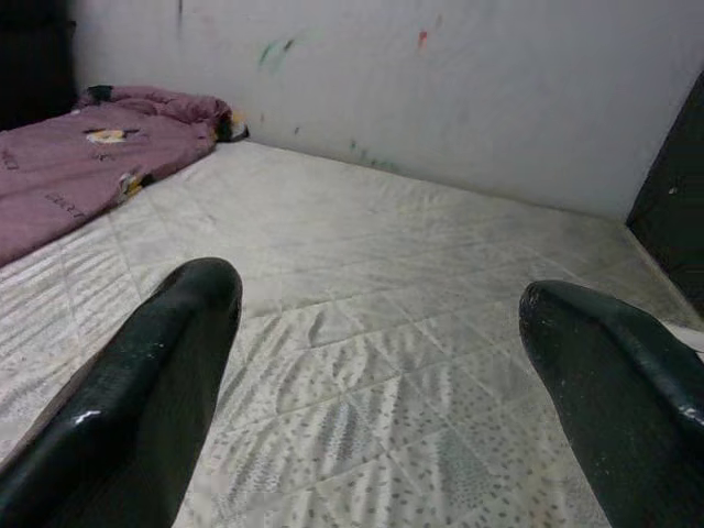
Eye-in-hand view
front-most of the point at 474,17, the point at 154,117	The point at 474,17.
the point at 380,176 depth from viewpoint	136 centimetres.
direct distance the point at 474,17–the point at 281,233	79 centimetres.
the point at 155,190 camera range	105 centimetres.
sensor-to-point at 627,334 distance	7 centimetres.
distance camera to the point at 359,177	132 centimetres.
range to the point at 281,233	95 centimetres.
